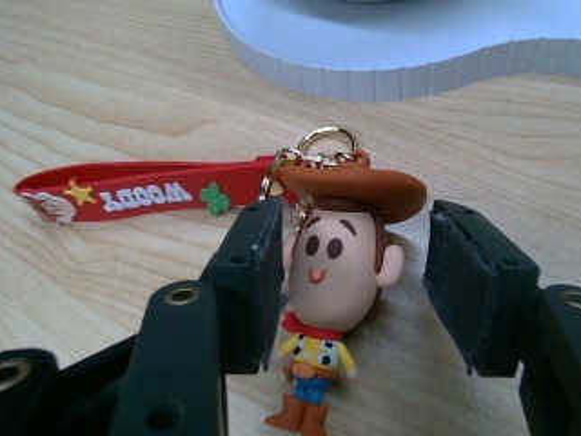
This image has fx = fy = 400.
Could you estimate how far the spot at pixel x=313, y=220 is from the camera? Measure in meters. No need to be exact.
0.10 meters
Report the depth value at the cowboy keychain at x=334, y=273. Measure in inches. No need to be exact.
4 inches
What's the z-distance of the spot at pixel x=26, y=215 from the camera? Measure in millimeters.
167 millimeters
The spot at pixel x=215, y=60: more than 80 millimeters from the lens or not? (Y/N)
Y
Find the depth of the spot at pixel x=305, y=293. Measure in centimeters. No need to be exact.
10 centimeters
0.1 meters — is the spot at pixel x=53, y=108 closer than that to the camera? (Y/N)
N
